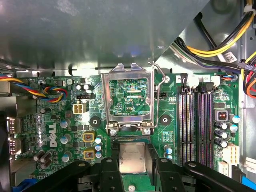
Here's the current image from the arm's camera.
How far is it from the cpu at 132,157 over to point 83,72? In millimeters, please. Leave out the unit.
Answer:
106
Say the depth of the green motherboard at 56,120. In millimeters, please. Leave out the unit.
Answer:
170
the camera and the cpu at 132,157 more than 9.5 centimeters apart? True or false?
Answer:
true
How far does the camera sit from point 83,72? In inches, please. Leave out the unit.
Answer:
6.9
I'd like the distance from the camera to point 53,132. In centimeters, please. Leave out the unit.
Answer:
17.0
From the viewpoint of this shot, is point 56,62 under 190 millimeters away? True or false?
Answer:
true
